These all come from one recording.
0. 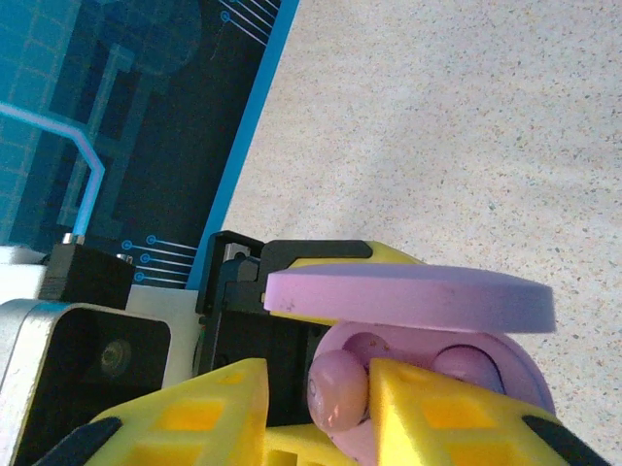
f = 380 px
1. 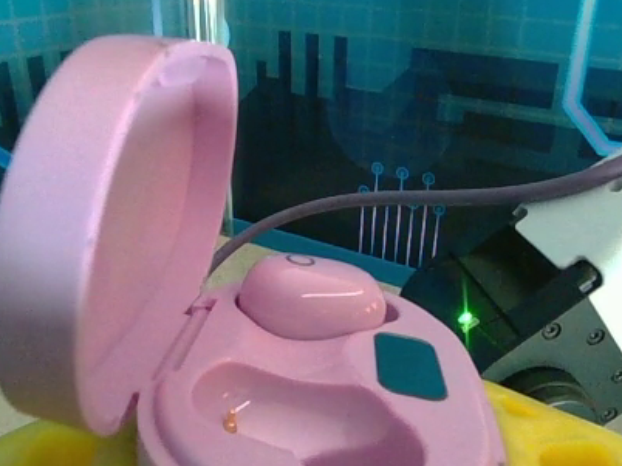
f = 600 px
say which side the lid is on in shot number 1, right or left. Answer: Left
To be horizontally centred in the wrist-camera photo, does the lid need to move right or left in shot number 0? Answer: Left
